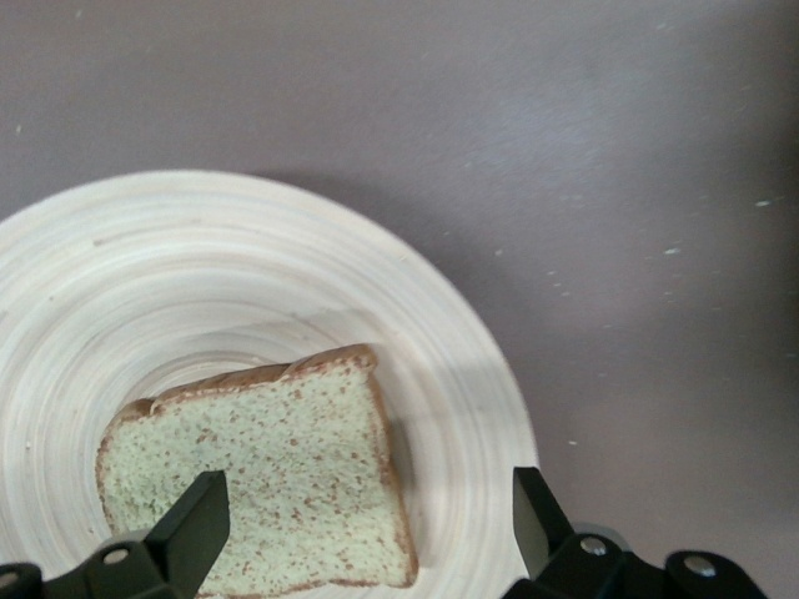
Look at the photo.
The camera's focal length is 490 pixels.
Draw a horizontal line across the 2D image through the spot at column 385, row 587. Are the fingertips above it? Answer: Yes.
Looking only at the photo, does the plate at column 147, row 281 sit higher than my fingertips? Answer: Yes.
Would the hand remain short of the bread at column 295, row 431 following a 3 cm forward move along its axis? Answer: Yes.
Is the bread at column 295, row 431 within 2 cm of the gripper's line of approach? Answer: No.
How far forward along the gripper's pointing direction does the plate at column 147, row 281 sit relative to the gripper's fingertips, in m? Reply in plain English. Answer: Moving straight along its axis, the tool tip reaches the level of the plate at column 147, row 281 after 0.062 m.
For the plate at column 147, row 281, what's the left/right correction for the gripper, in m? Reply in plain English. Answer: To line the gripper up with the plate at column 147, row 281, it needs to move 0.104 m to the left.
